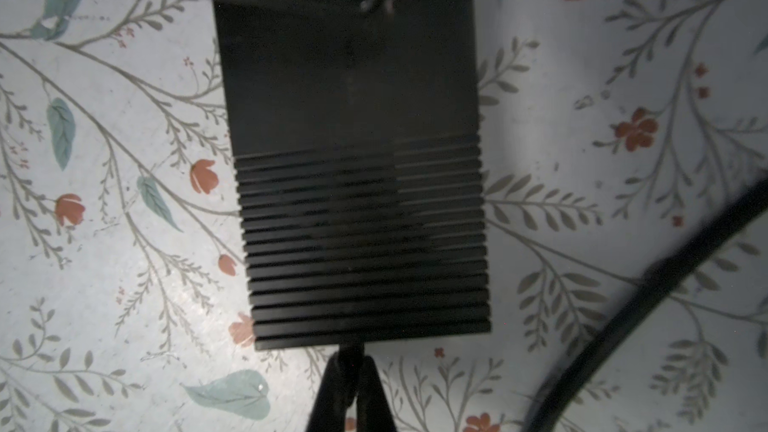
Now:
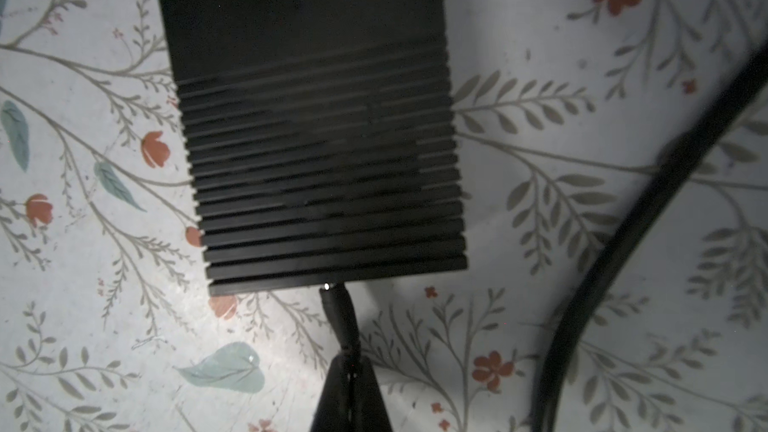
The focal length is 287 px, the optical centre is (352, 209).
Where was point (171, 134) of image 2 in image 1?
[223, 165]
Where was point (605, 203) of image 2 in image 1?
[598, 302]
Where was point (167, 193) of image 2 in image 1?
[208, 219]
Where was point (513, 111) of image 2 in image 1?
[536, 211]
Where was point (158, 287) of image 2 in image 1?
[180, 305]
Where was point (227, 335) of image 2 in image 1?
[241, 361]
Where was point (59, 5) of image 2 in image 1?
[133, 22]
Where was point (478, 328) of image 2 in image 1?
[475, 390]
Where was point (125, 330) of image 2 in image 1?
[137, 341]
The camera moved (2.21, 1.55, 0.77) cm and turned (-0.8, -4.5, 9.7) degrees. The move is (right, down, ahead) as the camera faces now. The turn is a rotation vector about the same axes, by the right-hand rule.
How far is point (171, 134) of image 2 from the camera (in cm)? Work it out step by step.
Same point in image 1: (223, 165)
Lens distortion: small
Without the rotation = (223, 165) rotated by (0.8, 4.5, -9.7) degrees = (243, 182)
Disparity in x = 243 - 171 = 72 px
Pixels from centre = 243 - 352 = -109 px
Depth = (focal length * move right - pixels from centre * move ahead) / disparity = (287 * 2.21 - (-109) * 0.77) / 72 = (634.27 - (-83.93)) / 72 = 718.2 / 72 = 10.0 cm
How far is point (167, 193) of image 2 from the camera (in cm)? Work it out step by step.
Same point in image 1: (208, 219)
Lens distortion: small
Without the rotation = (208, 219) rotated by (0.8, 4.5, -9.7) degrees = (238, 236)
Disparity in x = 238 - 167 = 71 px
Pixels from centre = 238 - 352 = -114 px
Depth = (focal length * move right - pixels from centre * move ahead) / disparity = (287 * 2.21 - (-114) * 0.77) / 71 = (634.27 - (-87.78)) / 71 = 722.05 / 71 = 10.2 cm
